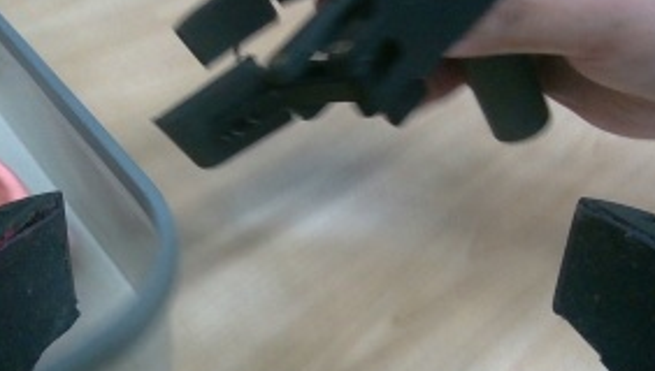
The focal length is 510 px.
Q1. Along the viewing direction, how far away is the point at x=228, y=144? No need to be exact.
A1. Maybe 0.16 m.

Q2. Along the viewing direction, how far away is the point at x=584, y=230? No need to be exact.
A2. Maybe 0.09 m.

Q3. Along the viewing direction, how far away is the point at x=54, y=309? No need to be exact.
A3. Maybe 0.08 m.

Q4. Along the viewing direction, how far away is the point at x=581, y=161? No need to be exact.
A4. Maybe 0.33 m.

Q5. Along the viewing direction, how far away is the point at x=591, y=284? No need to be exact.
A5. Maybe 0.09 m.

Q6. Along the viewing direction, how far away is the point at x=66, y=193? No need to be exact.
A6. Maybe 0.24 m.

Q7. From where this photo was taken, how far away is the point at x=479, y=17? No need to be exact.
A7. Maybe 0.15 m.

